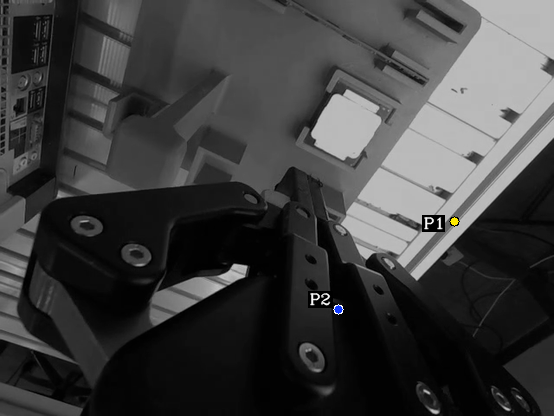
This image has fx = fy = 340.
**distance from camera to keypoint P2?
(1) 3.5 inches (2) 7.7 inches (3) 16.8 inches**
(1) 3.5 inches

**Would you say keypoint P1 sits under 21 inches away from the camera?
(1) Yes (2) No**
(1) Yes

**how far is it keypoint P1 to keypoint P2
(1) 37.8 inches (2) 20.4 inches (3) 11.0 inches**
(3) 11.0 inches

